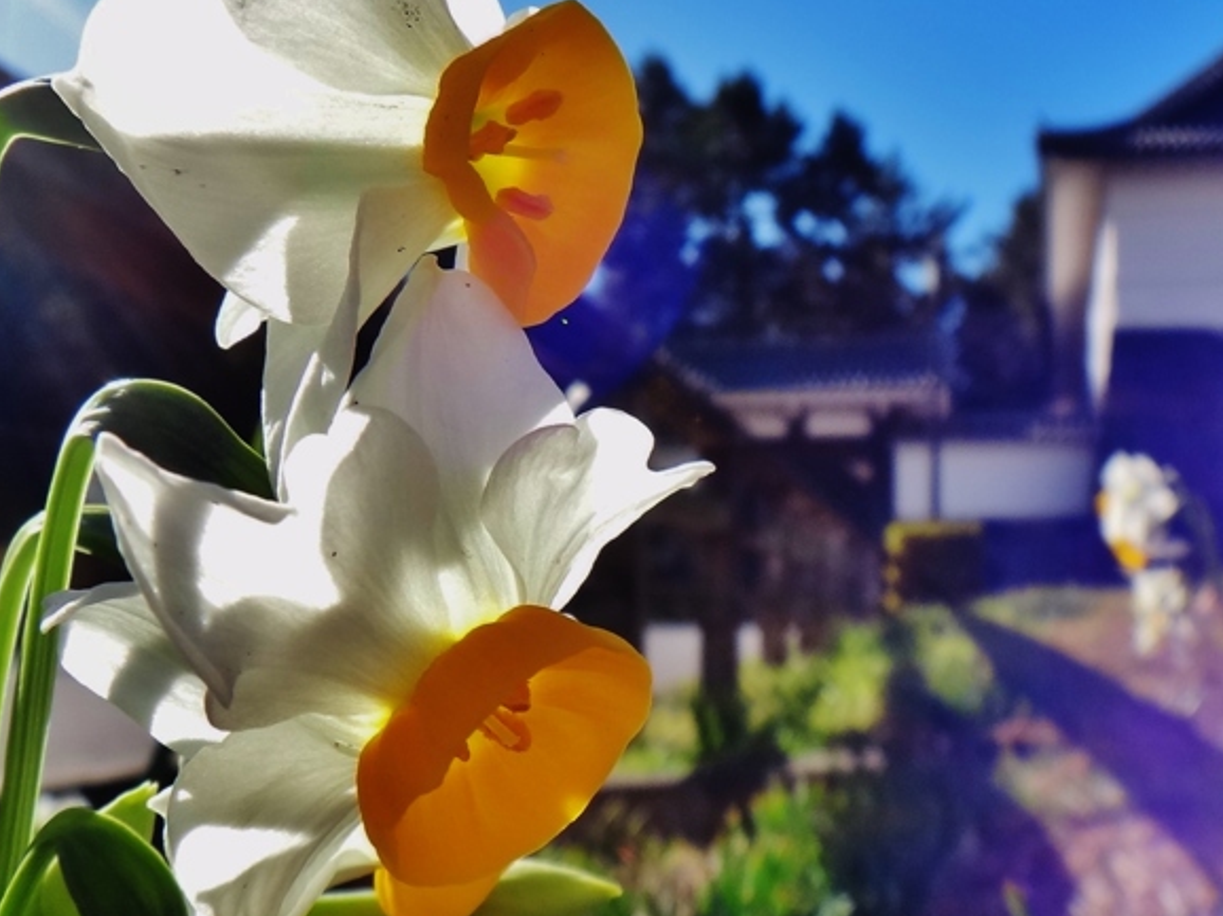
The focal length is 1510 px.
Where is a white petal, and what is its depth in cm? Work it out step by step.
Location: (235, 136)
Edge pixels: (98, 5), (428, 244)
Span in the image = sqrt((428 - 98)^2 + (244 - 5)^2) = 407 px
Actual span ≈ 2.0 cm
Depth = focal length * actual span / span in the image = 1510 * 2.0 / 407 = 7.4 cm
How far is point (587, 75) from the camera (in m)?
0.077
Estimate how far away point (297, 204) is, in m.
0.075
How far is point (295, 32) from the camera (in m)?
0.075
